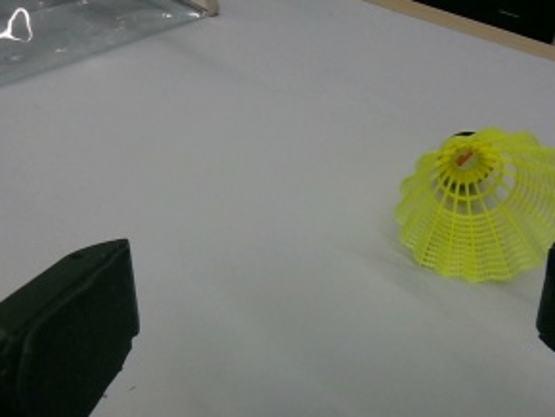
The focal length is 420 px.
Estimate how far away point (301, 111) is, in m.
0.260
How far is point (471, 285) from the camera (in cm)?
17.5
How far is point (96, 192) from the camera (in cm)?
20.4
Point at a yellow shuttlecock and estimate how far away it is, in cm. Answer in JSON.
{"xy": [487, 209], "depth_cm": 19.2}
